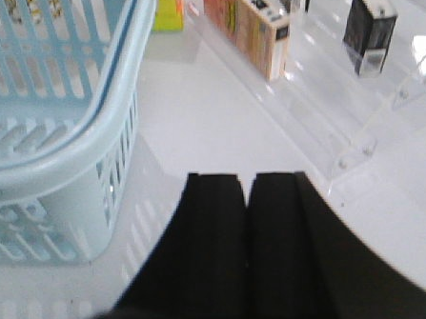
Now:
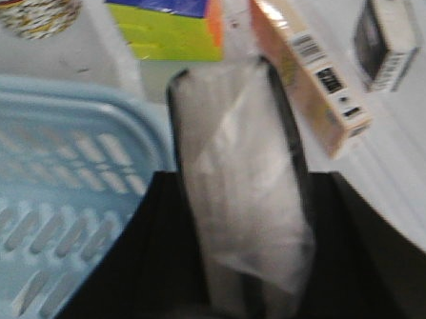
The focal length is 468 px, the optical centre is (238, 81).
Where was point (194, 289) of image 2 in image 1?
on the gripper
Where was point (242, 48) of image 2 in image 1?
[199, 24]
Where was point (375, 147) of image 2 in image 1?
[305, 79]
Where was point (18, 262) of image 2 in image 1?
[8, 154]
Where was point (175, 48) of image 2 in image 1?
hidden
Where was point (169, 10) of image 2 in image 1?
out of view
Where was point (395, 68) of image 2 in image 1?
out of view
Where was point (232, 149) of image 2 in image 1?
out of view
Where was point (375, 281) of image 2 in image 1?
on the gripper
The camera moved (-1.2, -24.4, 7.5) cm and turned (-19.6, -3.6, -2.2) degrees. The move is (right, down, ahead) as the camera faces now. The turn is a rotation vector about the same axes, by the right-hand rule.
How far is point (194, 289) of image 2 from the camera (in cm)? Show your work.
Same point in image 1: it moves with the camera, so can't triangulate
Estimated depth ≈ 8.8 cm
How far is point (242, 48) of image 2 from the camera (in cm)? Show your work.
Same point in image 1: (199, 24)
Lens distortion: small
Without the rotation = (199, 24) rotated by (19.6, 3.6, 2.2) degrees = (232, -153)
Disparity in y = -153 - 48 = -201 px
Pixels from centre = -153 - 81 = -234 px
Depth = (focal length * move down - pixels from centre * move ahead) / disparity = (468 * (-24.4) - (-234) * 7.5) / (-201) = (-11419.2 - (-1755)) / (-201) = -9664.2 / (-201) = 48.1 cm
